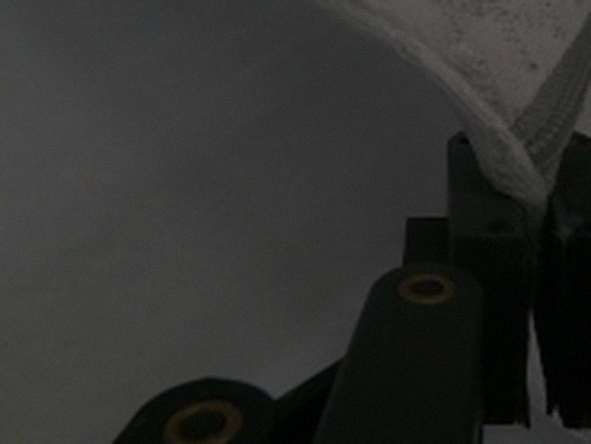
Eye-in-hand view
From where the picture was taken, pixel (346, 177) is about 0.128 m away.
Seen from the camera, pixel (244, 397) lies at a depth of 0.066 m.
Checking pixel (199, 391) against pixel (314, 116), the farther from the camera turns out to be pixel (314, 116).
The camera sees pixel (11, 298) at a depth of 0.116 m.
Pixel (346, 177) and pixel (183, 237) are 0.030 m apart.
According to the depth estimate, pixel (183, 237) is 0.122 m from the camera.
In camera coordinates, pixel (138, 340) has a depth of 0.117 m.
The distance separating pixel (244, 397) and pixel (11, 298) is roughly 0.062 m.
